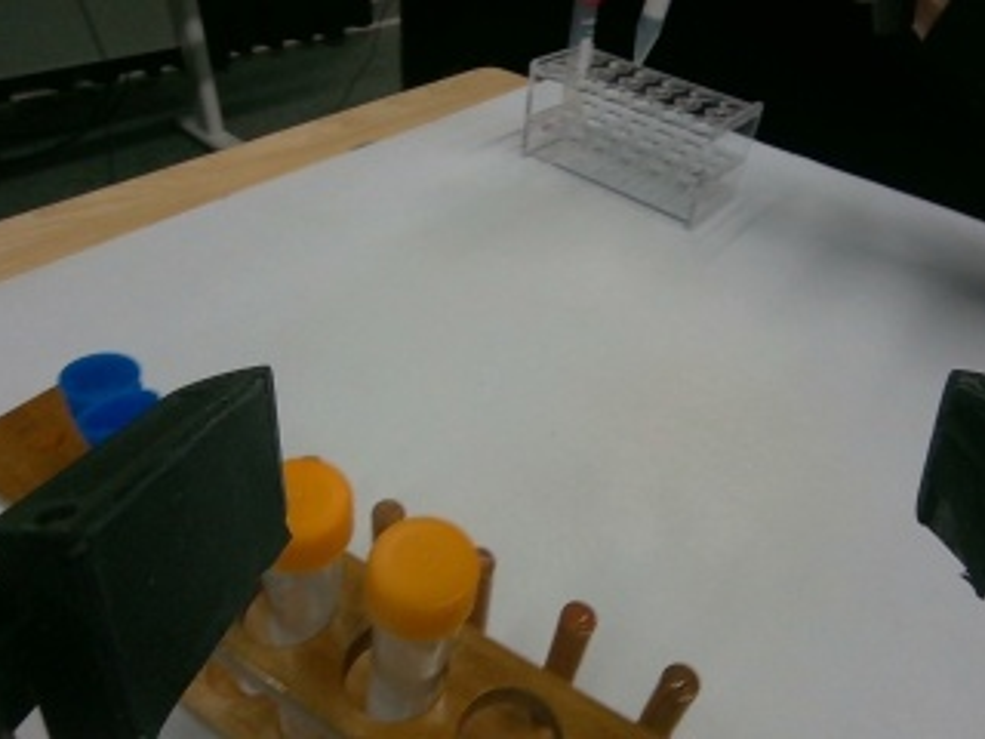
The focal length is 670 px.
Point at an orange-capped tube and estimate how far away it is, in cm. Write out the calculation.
Location: (423, 568)
Opposite edges: (370, 618), (466, 618)
Size in pixels = 466 - 370 = 96 px
Real size ≈ 1.8 cm
Distance from the camera = focal length * real size / size in pixels = 670 * 1.8 / 96 = 12.6 cm
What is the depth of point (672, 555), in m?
0.278
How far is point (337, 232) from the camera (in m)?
0.428
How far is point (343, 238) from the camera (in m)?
0.423
